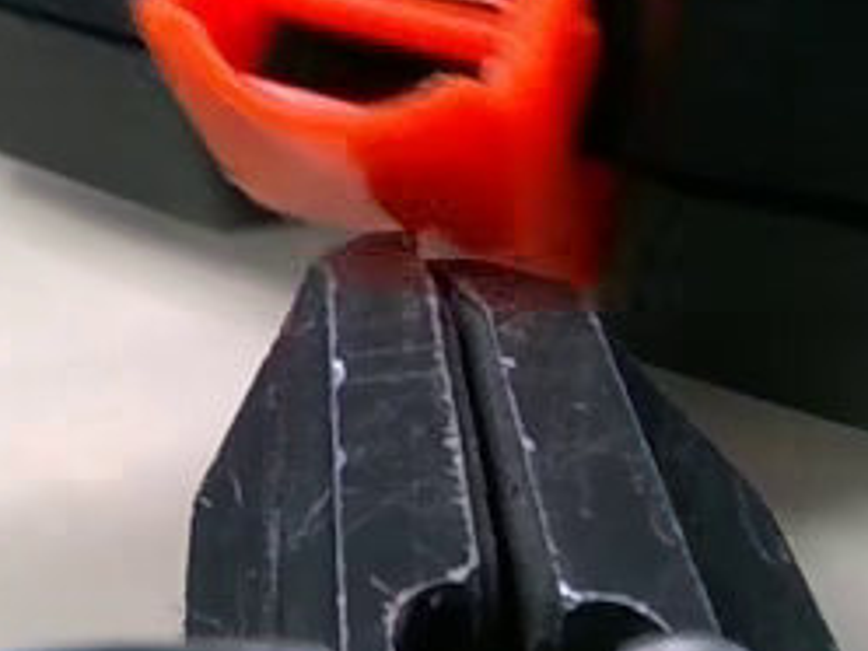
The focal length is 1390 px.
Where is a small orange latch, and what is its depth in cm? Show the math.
Location: (442, 134)
Endpoints: (137, 20), (580, 125)
Span in pixels = √((580 - 137)² + (125 - 20)²) = 455 px
True span ≈ 2.8 cm
Distance from the camera = focal length × true span / span in pixels = 1390 × 2.8 / 455 = 8.6 cm
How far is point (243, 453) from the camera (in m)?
0.070
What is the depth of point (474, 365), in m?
0.079
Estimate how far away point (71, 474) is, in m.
0.117
